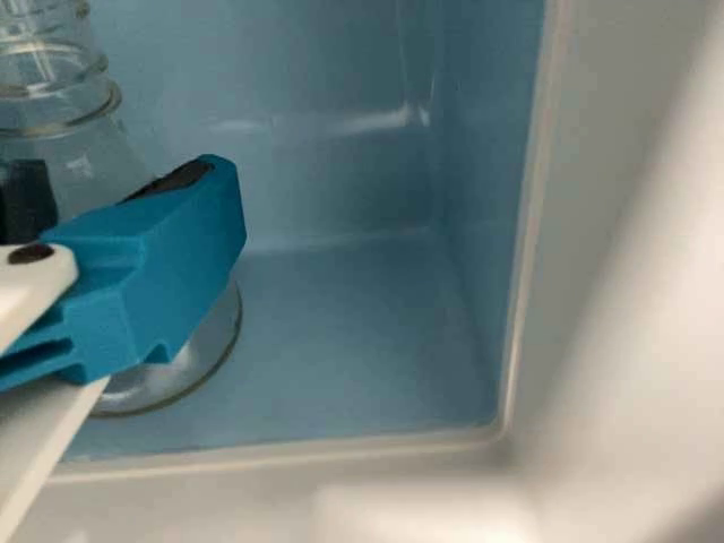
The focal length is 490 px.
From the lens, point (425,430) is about 0.18 metres away.
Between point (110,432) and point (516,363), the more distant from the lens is point (110,432).
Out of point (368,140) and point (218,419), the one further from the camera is point (368,140).
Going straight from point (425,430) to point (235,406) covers 0.07 metres.
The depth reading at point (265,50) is 0.21 metres.
